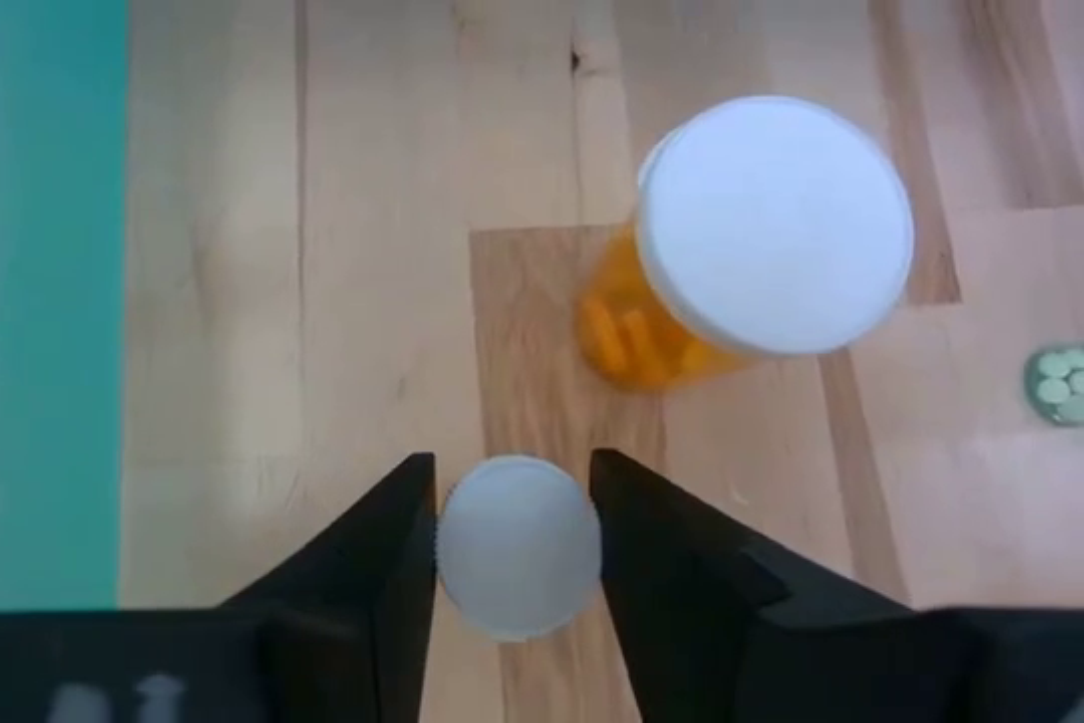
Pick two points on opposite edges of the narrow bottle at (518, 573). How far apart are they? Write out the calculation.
Physical size ≈ 2.6 cm
Endpoints: (518, 454), (518, 641)
Size in the image = 641 − 454 = 187 px
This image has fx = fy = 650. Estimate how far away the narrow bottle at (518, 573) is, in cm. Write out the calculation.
Depth = focal length × physical size / size in the image = 650 × 2.6 / 187 = 9.0 cm
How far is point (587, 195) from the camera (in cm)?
17.6
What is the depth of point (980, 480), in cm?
16.8
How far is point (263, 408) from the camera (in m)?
0.161
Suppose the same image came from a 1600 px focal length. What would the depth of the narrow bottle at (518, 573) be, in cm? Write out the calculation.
Depth = focal length × physical size / size in the image = 1600 × 2.6 / 187 = 22.2 cm
